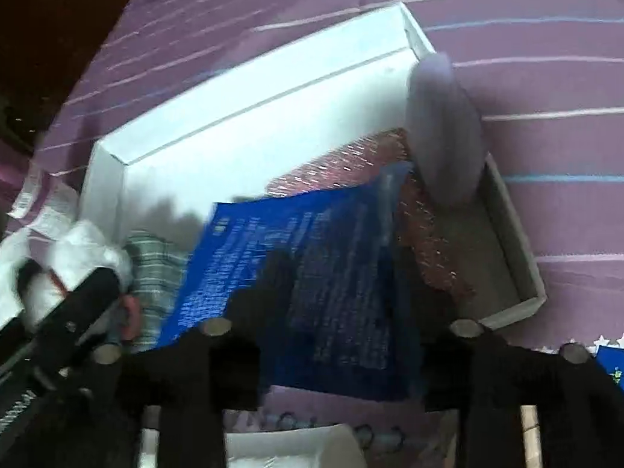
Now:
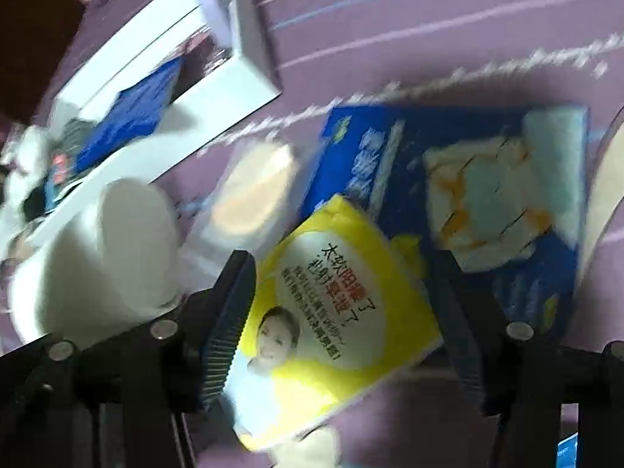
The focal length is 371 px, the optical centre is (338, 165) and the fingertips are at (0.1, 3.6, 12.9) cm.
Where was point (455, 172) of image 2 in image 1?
out of view
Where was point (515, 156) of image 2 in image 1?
out of view
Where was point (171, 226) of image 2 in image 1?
[364, 466]
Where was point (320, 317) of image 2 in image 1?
out of view
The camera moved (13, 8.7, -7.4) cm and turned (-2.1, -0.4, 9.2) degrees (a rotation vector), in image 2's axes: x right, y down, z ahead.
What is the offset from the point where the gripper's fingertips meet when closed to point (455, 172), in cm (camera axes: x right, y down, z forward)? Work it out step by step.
In image 1: out of view, so can't triangulate
Estimated depth ≈ 14.5 cm
Right of the camera = (x - centre x) · depth / focal length = (455 - 338) · 14.5 / 371 = 4.6 cm
Down from the camera = (y - centre y) · depth / focal length = (172 - 165) · 14.5 / 371 = 0.3 cm
From the fingertips = (right, down, depth) - fingertips = (4.6, 0.3, 14.5) - (0.1, 3.6, 12.9) = (4.5, -3.3, 1.6) cm
Between the fingers? no
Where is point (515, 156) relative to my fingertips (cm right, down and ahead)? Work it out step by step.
In image 1: out of view, so can't triangulate
Estimated depth ≈ 13.6 cm
Right of the camera ≈ 7.1 cm
Down from the camera ≈ -0.3 cm
From the fingertips = (right, down, depth) - fingertips = (7.1, -0.3, 13.6) - (0.1, 3.6, 12.9) = (7.0, -3.9, 0.7) cm
Between the fingers? no
